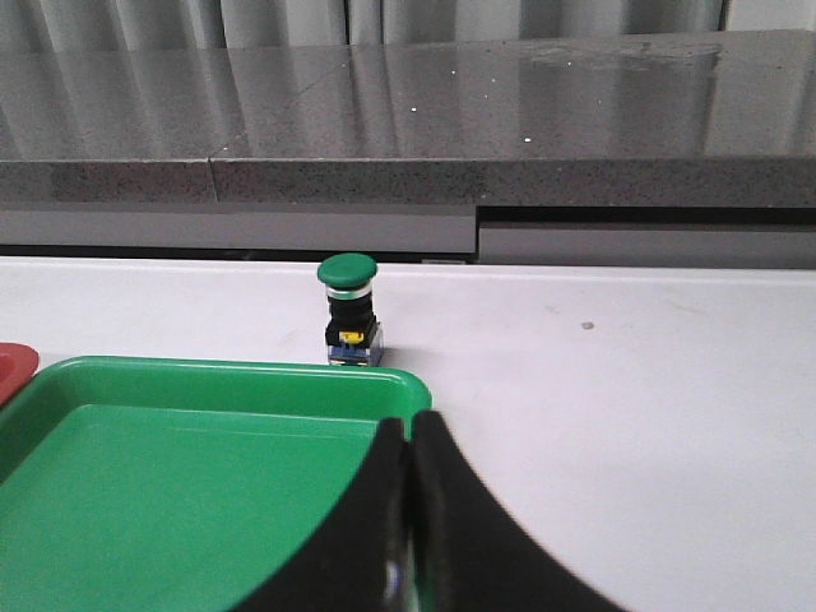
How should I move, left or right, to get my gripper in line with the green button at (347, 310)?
left
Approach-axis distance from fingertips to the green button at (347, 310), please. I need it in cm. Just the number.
26.6
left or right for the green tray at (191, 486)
left
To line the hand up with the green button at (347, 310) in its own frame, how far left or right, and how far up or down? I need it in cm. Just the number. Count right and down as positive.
(-4.1, 7.9)
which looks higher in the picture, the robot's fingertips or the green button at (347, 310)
the green button at (347, 310)
